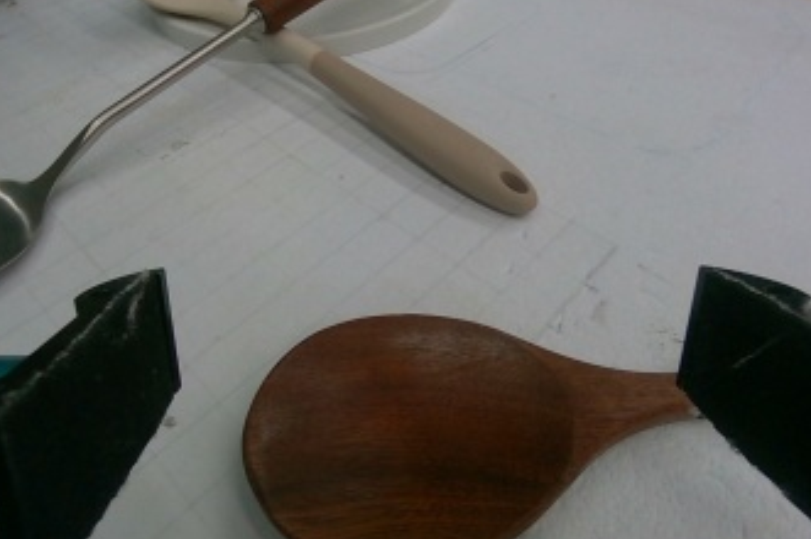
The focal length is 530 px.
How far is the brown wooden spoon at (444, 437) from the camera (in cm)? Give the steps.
Actual size ~ 10.2 cm
Edge pixels: (243, 437), (623, 437)
Apparent size = 623 - 243 = 380 px
Distance from the camera = focal length * actual size / apparent size = 530 * 10.2 / 380 = 14.2 cm
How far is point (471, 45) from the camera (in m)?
0.30
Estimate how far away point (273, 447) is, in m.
0.14
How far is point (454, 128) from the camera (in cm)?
22.5
